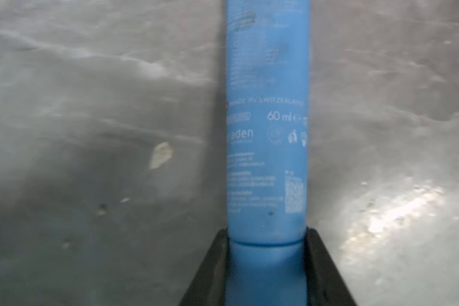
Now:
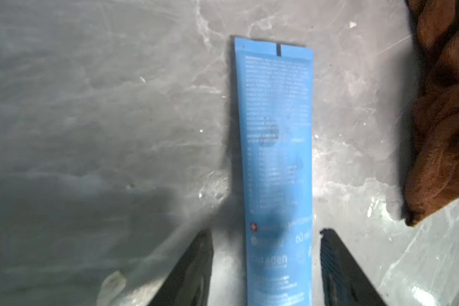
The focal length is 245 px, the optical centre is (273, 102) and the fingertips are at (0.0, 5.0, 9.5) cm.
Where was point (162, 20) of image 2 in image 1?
out of view
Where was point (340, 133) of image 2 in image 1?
[405, 51]
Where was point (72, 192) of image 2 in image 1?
[144, 74]
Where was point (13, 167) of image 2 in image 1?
[115, 52]
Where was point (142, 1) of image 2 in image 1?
out of view
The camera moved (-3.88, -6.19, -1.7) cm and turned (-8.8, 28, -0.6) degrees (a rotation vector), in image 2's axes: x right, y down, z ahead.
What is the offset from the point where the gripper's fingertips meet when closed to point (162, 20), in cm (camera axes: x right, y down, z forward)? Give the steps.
Match in image 1: out of view, so can't triangulate
Depth ≈ 10.8 cm
Right of the camera ≈ -4.9 cm
Down from the camera ≈ -3.4 cm
From the fingertips = (right, down, depth) - fingertips = (-4.9, -3.4, 10.8) - (0.0, 5.0, 9.5) = (-4.9, -8.4, 1.3) cm
Is that point where the fingertips would close? no
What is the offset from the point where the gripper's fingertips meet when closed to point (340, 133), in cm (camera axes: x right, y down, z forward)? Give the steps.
Match in image 1: (405, 51)
Lens distortion: small
Corrected for the turn = (405, 51) rotated by (8.8, -28, 0.6) degrees = (277, 19)
Shift in y = 19 - 133 = -114 px
Pixels from centre = 19 - 102 = -83 px
Depth = (focal length · move down - pixels from centre · move ahead) / shift = (245 · (-6.19) - (-83) · (-1.7)) / (-114) = (-1516.55 - 141.1) / (-114) = -1657.65 / (-114) = 14.5 cm
Right of the camera = (x - centre x) · depth / focal length = (340 - 273) · 14.5 / 245 = 4.0 cm
Down from the camera = (y - centre y) · depth / focal length = (133 - 102) · 14.5 / 245 = 1.8 cm
From the fingertips = (right, down, depth) - fingertips = (4.0, 1.8, 14.5) - (0.0, 5.0, 9.5) = (4.0, -3.2, 5.0) cm
Is that point where the fingertips would close? no
